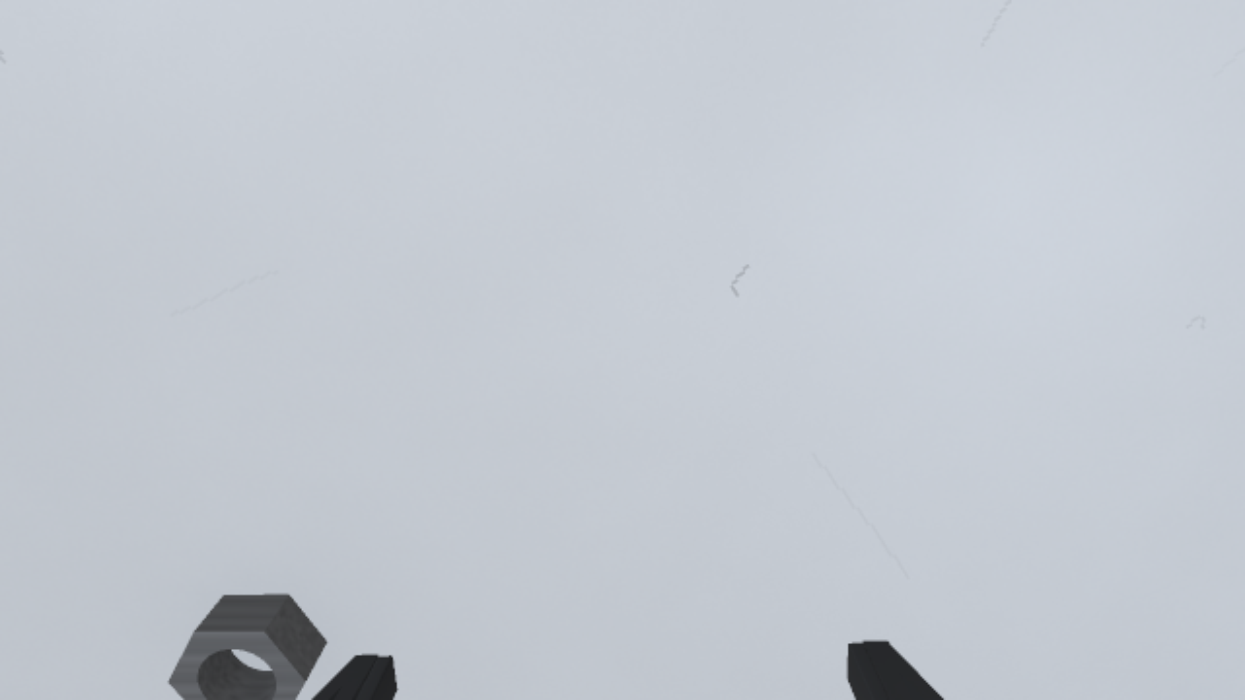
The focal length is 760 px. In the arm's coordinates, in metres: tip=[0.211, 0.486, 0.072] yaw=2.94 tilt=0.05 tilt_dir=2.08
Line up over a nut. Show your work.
Nut: at (255, 632)
Where the gripper would land: (617, 589)
Offset right in the image ≈ -0.058 m
Offset up in the image ≈ 0.003 m
Image right, in the arm's axes = (cos(yaw), sin(yaw)) = (cos(2.94), sin(2.94)) = (-0.980, 0.200)
Image up, in the arm's axes = (-sin(yaw), cos(yaw)) = (-0.200, -0.980)
Move = offset right × image right + offset up × image up = -0.058 × (-0.980, 0.200) + 0.003 × (-0.200, -0.980) = (0.056, -0.015) m
New position = tip + move = (0.211, 0.486) + (0.056, -0.015) = (0.267, 0.471) m
Length of the move = √(0.056² + (-0.015)²) = 0.058 m
Lined up already (within 0.02 m)? 0.058 ≥ 0.02, so no
